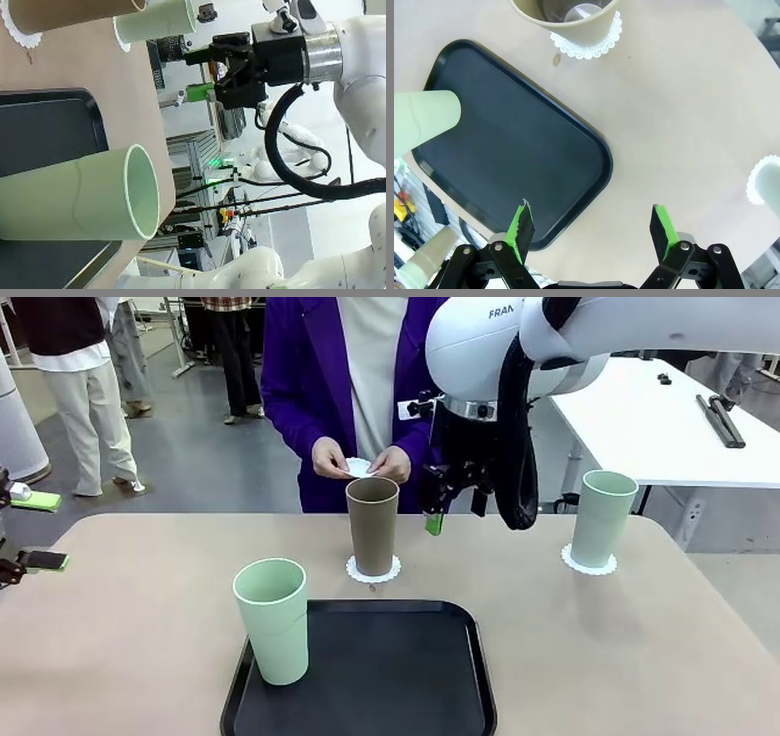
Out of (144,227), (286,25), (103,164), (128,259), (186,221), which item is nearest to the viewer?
(103,164)

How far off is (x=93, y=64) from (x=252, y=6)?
2655 millimetres

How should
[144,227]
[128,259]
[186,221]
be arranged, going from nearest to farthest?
[144,227]
[128,259]
[186,221]

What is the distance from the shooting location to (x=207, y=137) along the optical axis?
8.499 feet

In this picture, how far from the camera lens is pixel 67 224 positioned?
13.83 inches

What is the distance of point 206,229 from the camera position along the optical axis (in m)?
2.530

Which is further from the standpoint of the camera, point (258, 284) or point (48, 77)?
point (258, 284)

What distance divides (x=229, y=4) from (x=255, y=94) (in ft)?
9.088

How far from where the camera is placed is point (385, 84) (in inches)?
22.11

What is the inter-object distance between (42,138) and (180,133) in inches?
92.66

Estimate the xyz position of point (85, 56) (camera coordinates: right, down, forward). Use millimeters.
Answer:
(-178, -148, 677)

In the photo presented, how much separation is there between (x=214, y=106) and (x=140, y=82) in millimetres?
1238

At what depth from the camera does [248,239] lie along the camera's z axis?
107.08 inches

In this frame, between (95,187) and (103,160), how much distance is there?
0.080 feet

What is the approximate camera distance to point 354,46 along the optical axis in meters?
0.547

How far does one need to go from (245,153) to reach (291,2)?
222.9cm

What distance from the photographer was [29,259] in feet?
1.413

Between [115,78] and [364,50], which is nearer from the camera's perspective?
[364,50]

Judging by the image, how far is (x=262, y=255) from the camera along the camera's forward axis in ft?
2.979

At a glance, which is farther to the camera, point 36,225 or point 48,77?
point 48,77

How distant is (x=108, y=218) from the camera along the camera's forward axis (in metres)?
0.338

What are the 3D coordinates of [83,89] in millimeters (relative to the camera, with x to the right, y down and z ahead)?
(-163, -82, 610)

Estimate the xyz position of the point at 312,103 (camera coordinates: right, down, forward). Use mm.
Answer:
(916, -310, 3141)
